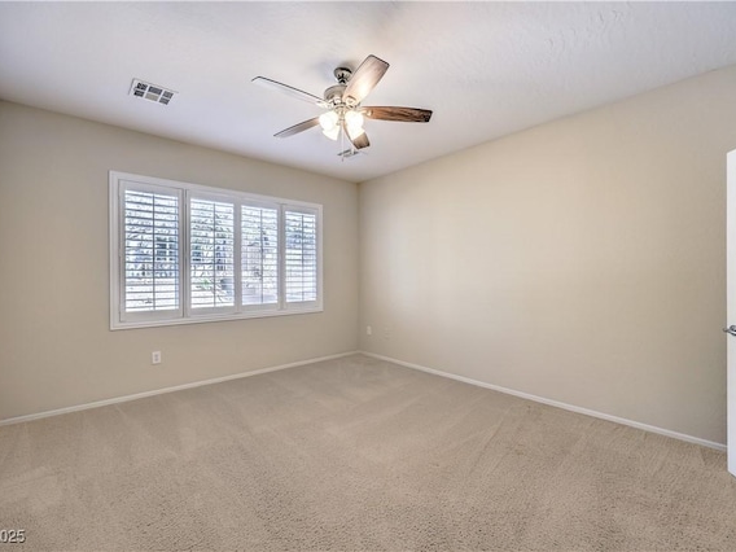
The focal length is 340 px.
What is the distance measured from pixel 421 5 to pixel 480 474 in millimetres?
2759

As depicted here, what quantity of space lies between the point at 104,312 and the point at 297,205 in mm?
2474

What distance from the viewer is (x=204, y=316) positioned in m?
3.87

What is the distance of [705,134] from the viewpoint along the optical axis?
8.19 ft

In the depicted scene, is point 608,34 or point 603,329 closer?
point 608,34

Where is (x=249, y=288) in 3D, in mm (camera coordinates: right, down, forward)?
(-1468, 153, 4247)

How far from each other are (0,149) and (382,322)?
4.29 m

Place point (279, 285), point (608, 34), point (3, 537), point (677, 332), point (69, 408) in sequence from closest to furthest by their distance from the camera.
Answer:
1. point (3, 537)
2. point (608, 34)
3. point (677, 332)
4. point (69, 408)
5. point (279, 285)

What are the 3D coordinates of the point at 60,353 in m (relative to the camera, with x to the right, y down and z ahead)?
(-2.76, 0.69, 3.07)

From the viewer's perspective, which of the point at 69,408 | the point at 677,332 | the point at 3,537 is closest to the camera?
the point at 3,537

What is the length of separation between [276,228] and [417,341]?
7.78 feet

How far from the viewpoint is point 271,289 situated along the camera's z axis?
4451 mm

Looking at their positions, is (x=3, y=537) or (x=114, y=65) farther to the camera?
(x=114, y=65)

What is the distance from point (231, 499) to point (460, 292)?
3022mm

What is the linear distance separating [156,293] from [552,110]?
4168mm

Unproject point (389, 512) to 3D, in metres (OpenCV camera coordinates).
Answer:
(0.11, 1.25, 1.82)

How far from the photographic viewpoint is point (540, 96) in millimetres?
2796

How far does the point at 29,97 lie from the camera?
2.78 metres

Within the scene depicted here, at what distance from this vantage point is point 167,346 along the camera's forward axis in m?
3.65

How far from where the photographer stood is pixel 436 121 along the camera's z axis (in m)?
3.24

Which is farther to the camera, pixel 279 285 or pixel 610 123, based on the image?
pixel 279 285

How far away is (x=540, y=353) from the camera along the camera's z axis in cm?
337

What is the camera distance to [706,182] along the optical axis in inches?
97.7
